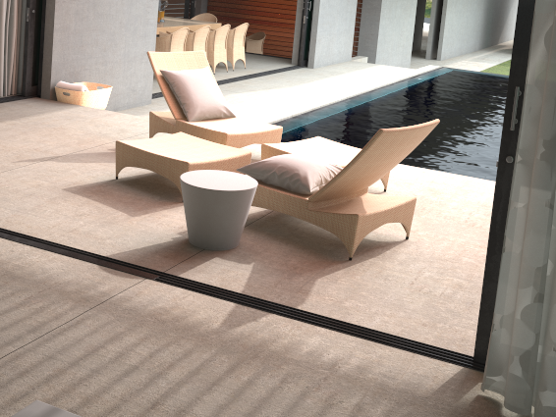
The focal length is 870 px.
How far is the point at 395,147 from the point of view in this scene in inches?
211

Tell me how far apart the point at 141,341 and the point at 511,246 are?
1.64 metres

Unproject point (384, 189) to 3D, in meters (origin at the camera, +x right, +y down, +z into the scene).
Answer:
(0.84, -0.15, 6.99)

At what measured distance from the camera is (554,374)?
3543 mm

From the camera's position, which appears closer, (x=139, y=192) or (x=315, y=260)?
(x=315, y=260)

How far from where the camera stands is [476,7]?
30.9m

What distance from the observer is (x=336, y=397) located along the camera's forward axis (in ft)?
12.1

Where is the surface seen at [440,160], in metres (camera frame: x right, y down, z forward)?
(1.80, -0.54, 9.81)

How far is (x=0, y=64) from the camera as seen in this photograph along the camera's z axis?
9.07 meters

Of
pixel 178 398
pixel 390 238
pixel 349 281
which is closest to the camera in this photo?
pixel 178 398

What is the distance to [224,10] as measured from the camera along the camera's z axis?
73.0ft

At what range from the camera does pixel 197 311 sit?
4.34 metres

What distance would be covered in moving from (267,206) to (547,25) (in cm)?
263

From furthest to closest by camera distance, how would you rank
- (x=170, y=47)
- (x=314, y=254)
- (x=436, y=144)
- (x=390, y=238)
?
1. (x=170, y=47)
2. (x=436, y=144)
3. (x=390, y=238)
4. (x=314, y=254)

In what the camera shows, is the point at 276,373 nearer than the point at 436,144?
Yes

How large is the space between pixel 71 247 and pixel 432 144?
256 inches

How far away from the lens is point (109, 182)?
6.47 metres

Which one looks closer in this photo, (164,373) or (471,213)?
(164,373)

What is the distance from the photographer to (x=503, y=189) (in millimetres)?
3897

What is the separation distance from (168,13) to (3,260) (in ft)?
48.6

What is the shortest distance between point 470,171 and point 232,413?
6470 mm

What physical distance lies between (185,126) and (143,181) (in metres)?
1.03

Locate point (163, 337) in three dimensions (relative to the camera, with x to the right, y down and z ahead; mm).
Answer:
(-519, 573, 4029)
